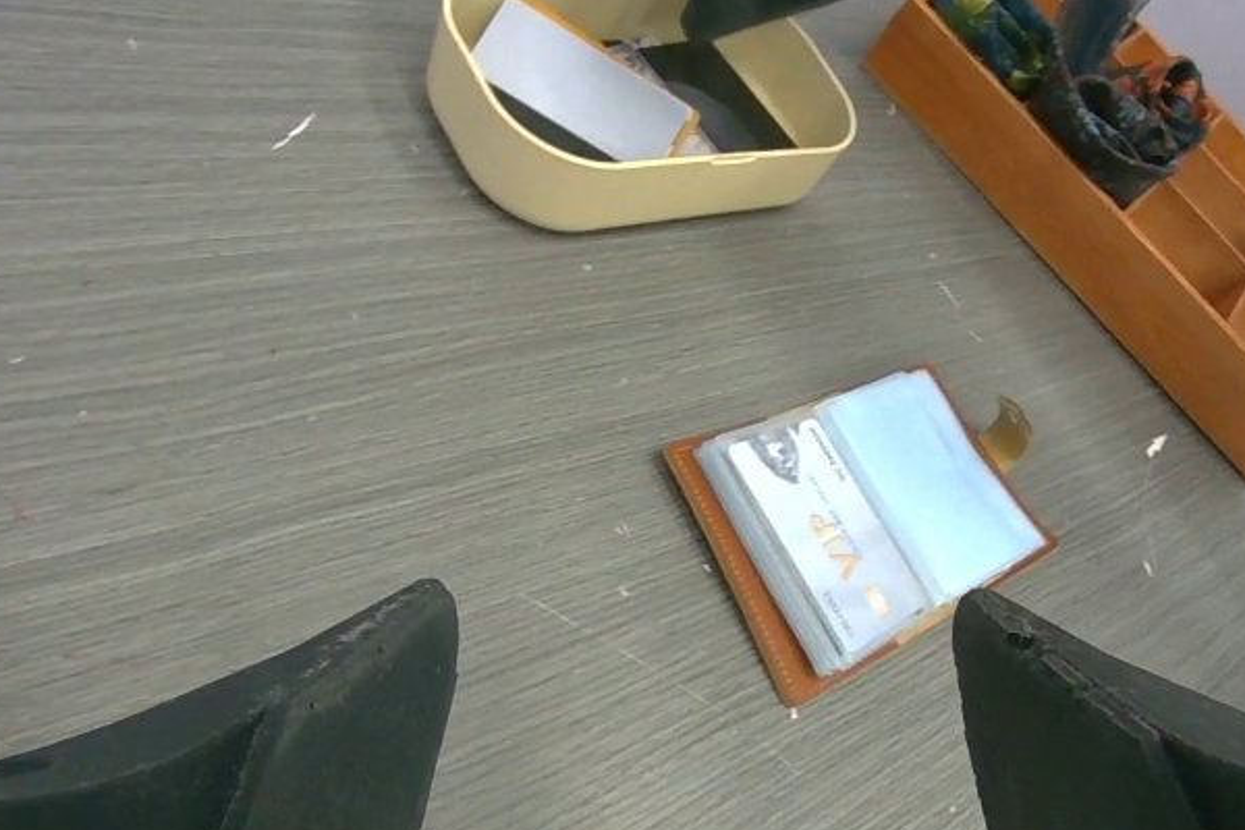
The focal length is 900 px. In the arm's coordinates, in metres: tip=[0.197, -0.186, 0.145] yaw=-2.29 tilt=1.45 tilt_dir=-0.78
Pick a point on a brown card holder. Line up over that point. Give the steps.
Brown card holder: at (799, 685)
Spot straight below the gripper: (485, 789)
Offset right in the picture ≈ 0.101 m
Offset up in the picture ≈ 0.045 m
Picture right, in the arm's axes = (cos(yaw), sin(yaw)) = (cos(-2.29), sin(-2.29)) = (-0.659, -0.752)
Picture up, in the arm's axes = (-sin(yaw), cos(yaw)) = (0.752, -0.659)
Move = offset right × picture right + offset up × picture up = 0.101 × (-0.659, -0.752) + 0.045 × (0.752, -0.659) = (-0.033, -0.106) m
Goal = tip + move = (0.197, -0.186) + (-0.033, -0.106) = (0.164, -0.292) m
Length of the move = √((-0.033)² + (-0.106)²) = 0.111 m
Lined up already (within 0.02 m)? 0.111 ≥ 0.02, so no
